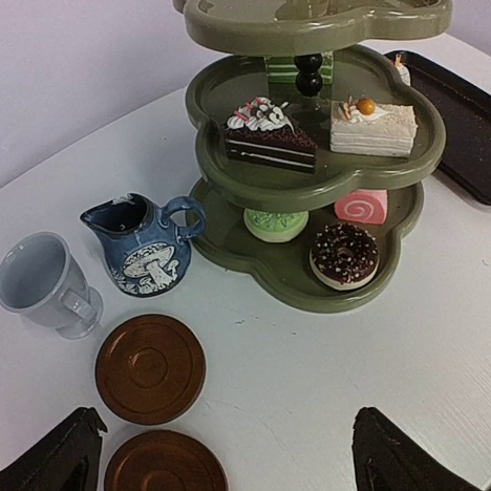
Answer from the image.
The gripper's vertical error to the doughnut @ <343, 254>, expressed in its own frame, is 6 centimeters down.
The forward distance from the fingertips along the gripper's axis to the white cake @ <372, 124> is 19 centimeters.
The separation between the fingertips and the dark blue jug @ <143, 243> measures 25 centimeters.
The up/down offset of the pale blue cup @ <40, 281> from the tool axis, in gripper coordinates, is 9 centimeters down.
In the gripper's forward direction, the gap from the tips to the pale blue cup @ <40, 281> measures 22 centimeters.
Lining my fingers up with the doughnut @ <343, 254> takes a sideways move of 11 centimeters right.
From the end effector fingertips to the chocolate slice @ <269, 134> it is 20 centimeters.
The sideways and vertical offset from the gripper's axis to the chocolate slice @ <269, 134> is 3 centimeters right and 5 centimeters up.
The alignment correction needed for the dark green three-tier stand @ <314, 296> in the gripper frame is 8 centimeters right and 10 centimeters down.
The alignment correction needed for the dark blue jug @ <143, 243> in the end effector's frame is 8 centimeters left and 5 centimeters down.
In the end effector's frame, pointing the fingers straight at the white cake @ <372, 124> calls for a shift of 10 centimeters right and 7 centimeters up.
